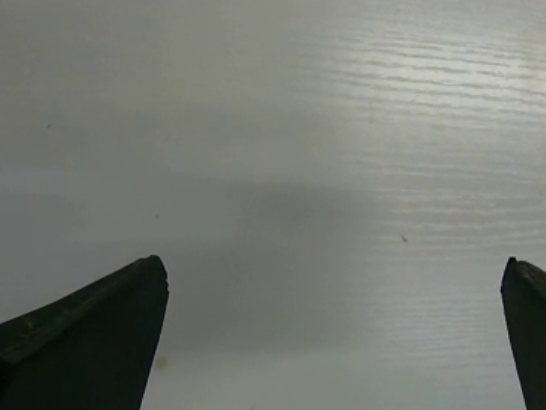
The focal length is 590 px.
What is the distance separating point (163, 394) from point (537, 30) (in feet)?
0.669

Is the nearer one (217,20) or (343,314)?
(217,20)

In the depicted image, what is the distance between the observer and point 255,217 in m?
0.227

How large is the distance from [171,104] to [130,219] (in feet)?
0.147

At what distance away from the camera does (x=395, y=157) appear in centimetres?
22.3

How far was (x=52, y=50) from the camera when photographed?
0.212 meters

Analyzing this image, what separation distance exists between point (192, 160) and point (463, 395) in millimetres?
151

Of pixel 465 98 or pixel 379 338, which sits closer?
pixel 465 98

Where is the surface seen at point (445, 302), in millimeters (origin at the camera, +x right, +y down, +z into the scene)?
(71, 40, 237)

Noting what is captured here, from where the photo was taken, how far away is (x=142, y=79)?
21.5cm

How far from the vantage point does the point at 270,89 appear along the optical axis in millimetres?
217

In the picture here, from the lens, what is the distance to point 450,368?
0.244m

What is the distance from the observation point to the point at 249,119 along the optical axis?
21.9 cm

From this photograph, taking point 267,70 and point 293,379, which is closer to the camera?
point 267,70

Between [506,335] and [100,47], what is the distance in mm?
195

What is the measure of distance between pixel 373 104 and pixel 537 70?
6.7 cm

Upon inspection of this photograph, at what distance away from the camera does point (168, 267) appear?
23.0 cm

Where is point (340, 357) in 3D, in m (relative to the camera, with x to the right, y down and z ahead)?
(0.028, 0.063, 0.241)

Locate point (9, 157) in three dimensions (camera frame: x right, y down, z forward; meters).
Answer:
(-0.091, -0.017, 0.220)

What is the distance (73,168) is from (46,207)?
0.017 metres

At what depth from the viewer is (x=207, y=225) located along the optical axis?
0.227m
